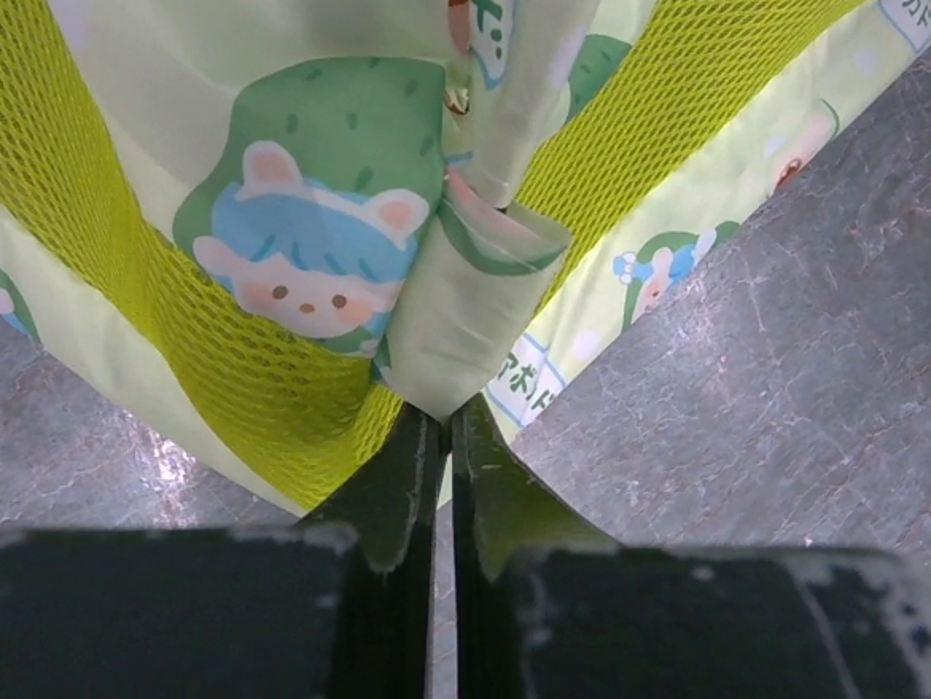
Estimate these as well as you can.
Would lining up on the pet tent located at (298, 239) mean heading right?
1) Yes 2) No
2
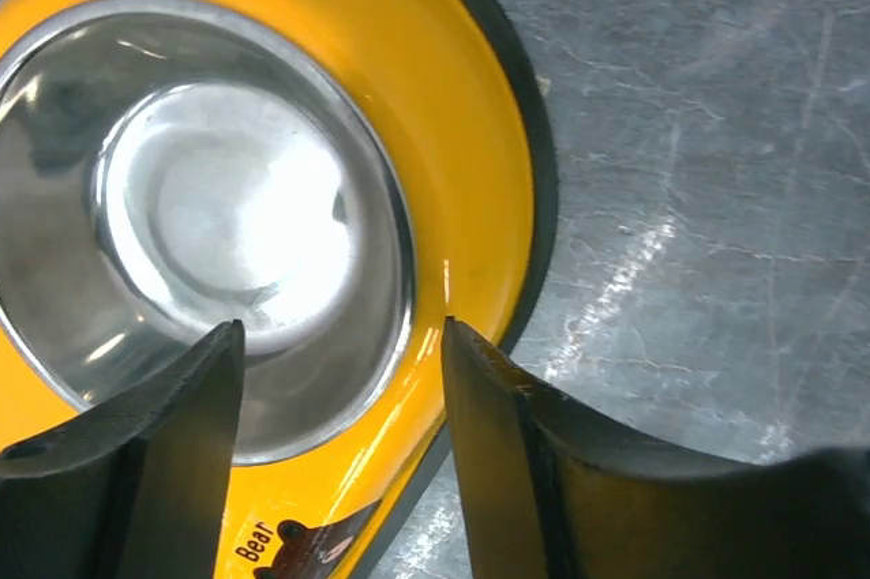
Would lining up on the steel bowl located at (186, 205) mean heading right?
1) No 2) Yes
1
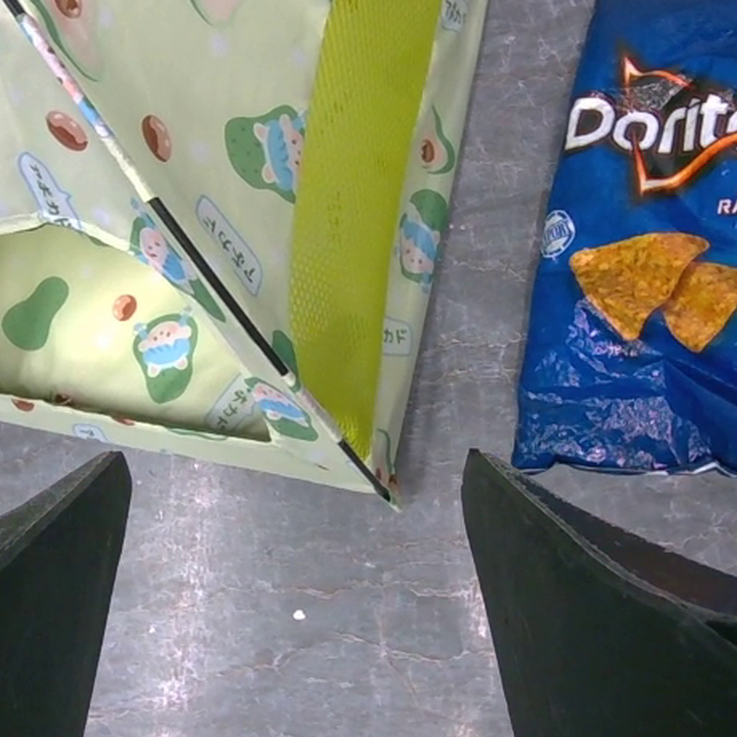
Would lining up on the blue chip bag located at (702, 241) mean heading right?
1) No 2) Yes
2
